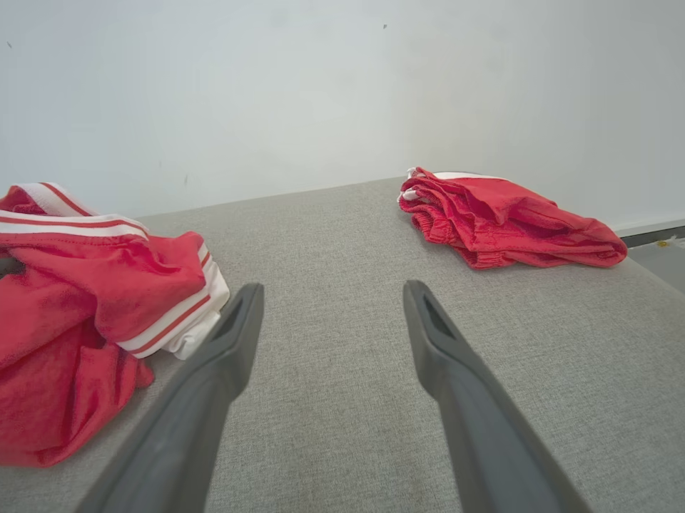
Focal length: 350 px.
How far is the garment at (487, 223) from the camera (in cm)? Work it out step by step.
Actual size ≈ 20.0 cm
Edge pixels: (403, 210), (623, 244)
Size in the image = sqrt((623 - 403)^2 + (244 - 210)^2) = 223 px
Depth = focal length * actual size / size in the image = 350 * 20.0 / 223 = 31.4 cm
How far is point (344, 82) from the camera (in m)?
0.597
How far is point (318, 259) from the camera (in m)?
0.330
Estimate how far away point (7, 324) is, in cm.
17.5
